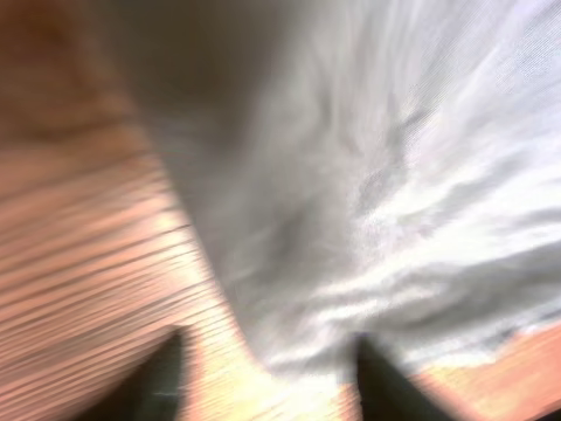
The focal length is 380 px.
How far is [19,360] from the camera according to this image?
0.455 ft

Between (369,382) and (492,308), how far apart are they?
0.152 meters

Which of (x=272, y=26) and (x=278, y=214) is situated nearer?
(x=272, y=26)

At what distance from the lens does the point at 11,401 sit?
14.9cm

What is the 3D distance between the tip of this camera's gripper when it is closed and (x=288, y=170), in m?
0.055

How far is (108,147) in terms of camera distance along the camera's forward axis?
0.104 metres

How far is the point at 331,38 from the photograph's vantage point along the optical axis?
104 millimetres

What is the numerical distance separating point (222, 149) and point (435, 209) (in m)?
0.088

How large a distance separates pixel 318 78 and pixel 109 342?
4.84 inches

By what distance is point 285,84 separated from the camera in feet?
0.355

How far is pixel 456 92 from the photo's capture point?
12.3cm

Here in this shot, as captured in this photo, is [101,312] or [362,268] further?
[362,268]

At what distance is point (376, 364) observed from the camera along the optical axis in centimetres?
7.7

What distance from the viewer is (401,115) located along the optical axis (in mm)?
123

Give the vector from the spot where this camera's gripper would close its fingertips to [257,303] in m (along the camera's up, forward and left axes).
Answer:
(-0.004, 0.059, 0.006)

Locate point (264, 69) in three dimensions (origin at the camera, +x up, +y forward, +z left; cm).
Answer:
(3.9, 10.4, 0.4)

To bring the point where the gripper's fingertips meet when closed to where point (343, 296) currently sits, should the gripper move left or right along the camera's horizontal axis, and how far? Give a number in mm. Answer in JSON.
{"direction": "right", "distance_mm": 30}

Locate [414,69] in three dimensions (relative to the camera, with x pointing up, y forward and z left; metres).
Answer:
(0.043, 0.115, -0.040)

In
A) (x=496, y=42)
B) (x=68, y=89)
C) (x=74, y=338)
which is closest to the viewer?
(x=68, y=89)

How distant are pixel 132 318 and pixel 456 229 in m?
0.134

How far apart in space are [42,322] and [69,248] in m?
0.035

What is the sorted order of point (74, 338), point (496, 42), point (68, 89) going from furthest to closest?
point (74, 338) → point (496, 42) → point (68, 89)

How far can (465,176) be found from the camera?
0.144 metres

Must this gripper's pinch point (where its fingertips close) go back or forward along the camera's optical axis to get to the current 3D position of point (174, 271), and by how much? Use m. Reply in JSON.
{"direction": "forward", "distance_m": 0.039}

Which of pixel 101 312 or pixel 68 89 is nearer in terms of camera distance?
pixel 68 89

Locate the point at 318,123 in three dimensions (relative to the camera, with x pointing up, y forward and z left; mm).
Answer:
(27, 118, -12)

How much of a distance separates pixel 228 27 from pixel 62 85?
44 millimetres
